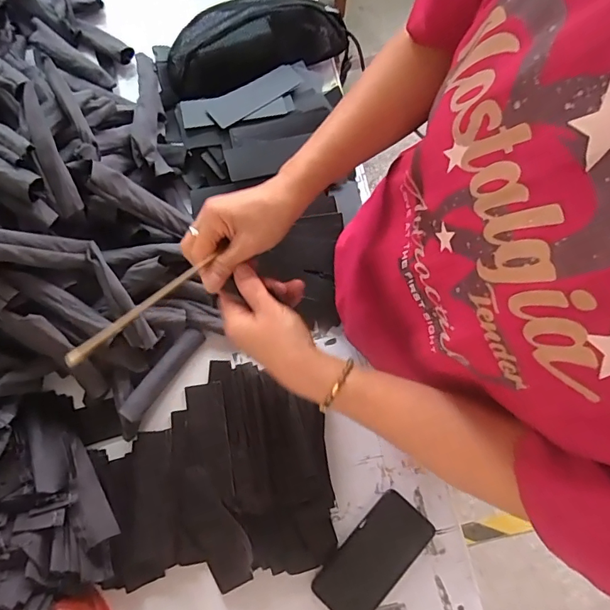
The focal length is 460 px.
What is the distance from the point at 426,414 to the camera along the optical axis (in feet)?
1.289

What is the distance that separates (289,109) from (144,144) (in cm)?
22.1

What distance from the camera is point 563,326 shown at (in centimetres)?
25.4

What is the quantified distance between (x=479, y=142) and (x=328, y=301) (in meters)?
0.403

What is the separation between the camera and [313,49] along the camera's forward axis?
760 mm

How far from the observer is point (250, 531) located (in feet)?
1.881

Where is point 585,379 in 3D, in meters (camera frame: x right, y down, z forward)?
(0.142, 0.038, 0.252)

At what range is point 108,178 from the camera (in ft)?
1.788

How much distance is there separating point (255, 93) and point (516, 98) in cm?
49.8

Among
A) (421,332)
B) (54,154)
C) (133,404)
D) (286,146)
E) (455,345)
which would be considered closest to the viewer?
(455,345)

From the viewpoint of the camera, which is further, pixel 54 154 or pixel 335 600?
pixel 335 600

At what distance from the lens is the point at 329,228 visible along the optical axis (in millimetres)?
662

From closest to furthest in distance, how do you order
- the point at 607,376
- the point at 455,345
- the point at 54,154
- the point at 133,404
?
1. the point at 607,376
2. the point at 455,345
3. the point at 54,154
4. the point at 133,404

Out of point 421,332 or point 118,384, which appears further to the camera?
point 118,384

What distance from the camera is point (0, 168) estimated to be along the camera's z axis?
1.534 ft

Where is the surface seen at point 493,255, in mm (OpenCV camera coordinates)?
(109, -29, 283)

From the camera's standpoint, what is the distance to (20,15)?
684 mm

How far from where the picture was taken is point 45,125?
51.2 cm

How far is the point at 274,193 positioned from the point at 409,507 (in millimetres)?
447

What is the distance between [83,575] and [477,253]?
0.529m

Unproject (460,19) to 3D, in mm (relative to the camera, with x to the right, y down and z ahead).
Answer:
(114, -212, 354)

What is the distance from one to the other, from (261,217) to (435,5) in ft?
0.700
